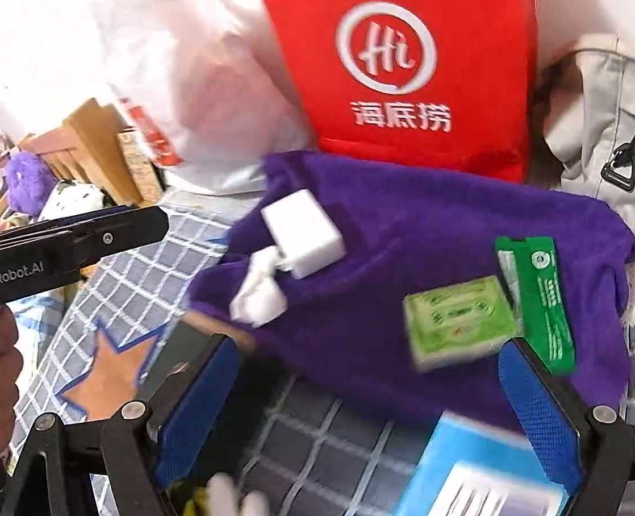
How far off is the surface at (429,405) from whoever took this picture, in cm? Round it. around 19 centimeters
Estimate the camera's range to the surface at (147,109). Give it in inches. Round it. around 12 inches
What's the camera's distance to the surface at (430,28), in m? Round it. around 0.21 meters
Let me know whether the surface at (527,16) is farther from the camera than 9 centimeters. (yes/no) yes
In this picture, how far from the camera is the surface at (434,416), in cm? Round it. around 19 centimeters
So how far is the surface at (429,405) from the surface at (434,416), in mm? around 8 millimeters
